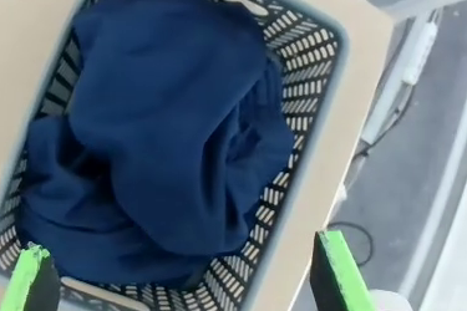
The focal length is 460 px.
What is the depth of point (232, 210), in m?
0.325
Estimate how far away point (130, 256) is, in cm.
34.4
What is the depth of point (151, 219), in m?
0.311
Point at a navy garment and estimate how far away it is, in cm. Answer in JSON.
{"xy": [143, 184], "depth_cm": 29.5}
